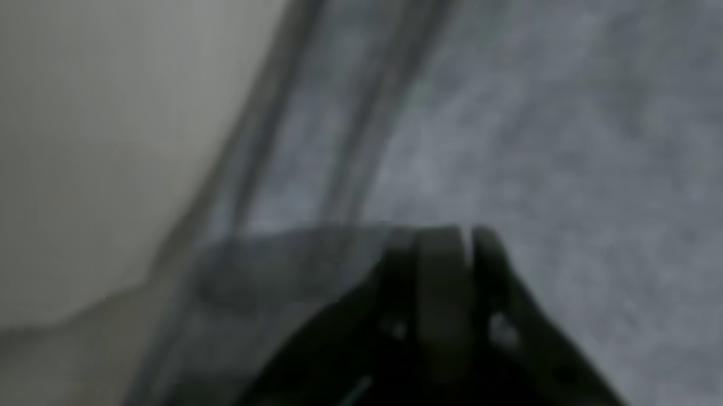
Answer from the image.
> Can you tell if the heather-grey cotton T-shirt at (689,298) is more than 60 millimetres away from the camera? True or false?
true
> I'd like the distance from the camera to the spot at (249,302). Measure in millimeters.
125 millimetres
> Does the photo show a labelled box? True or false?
false
